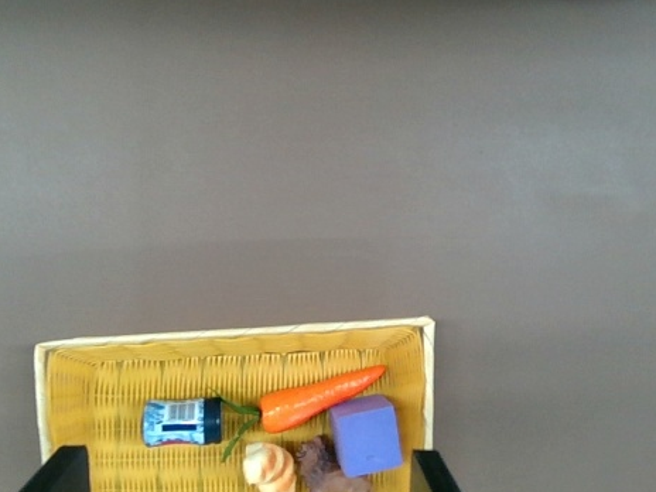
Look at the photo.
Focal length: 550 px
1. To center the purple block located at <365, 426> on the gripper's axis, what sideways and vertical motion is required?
Move the gripper 89mm right and 150mm down.
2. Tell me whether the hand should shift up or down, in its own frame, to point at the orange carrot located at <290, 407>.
Move the gripper down.
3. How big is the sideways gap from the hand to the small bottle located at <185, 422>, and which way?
Looks like 92mm left.
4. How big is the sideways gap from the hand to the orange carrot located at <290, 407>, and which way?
Looks like 13mm right.
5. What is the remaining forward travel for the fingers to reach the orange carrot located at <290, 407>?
388mm or so.
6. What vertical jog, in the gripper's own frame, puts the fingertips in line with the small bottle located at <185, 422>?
Move 144mm down.
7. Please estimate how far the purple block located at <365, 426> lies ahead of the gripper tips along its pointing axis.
373mm ahead.
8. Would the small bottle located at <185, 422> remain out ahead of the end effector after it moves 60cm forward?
no
